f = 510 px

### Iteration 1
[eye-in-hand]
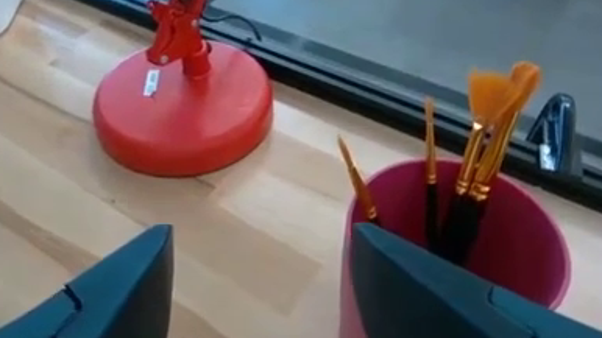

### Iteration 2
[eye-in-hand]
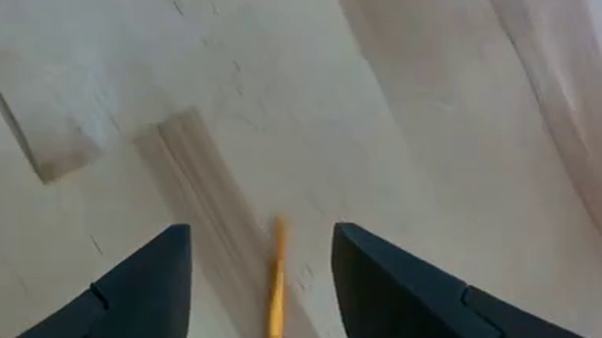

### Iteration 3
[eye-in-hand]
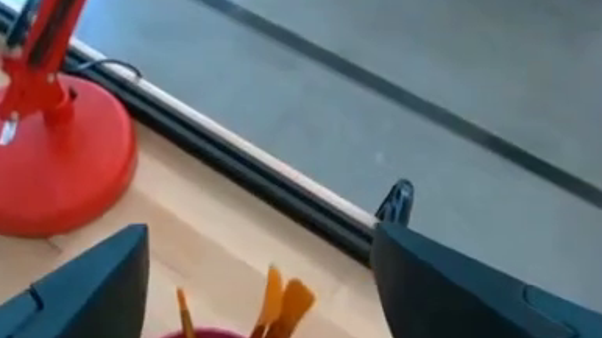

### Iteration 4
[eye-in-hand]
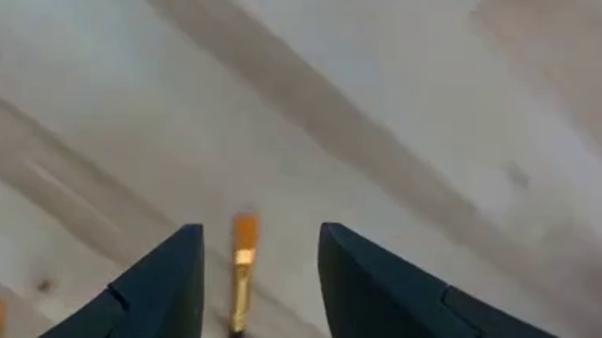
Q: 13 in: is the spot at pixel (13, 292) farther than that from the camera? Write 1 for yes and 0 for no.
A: 0
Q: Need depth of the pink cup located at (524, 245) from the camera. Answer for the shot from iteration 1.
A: That's 8.2 in.
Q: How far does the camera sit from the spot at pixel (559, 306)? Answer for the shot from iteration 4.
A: Roughly 8.0 in.
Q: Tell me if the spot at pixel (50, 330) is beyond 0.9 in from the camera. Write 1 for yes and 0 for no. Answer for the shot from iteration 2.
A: 1
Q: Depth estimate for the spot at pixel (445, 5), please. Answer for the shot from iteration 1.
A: Roughly 84.2 in.
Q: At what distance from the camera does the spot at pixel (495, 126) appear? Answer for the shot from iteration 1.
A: About 7.8 in from the camera.
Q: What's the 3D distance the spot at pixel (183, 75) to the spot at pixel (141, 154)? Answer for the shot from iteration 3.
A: That's roughly 50.4 in.
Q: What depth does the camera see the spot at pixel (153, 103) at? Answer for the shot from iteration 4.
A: Around 6.6 in.
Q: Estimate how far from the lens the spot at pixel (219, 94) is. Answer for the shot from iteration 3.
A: 63.3 in, roughly.
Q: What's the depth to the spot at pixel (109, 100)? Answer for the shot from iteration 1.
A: Roughly 15.2 in.
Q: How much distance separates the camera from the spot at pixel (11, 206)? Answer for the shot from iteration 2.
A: Maybe 4.7 in.
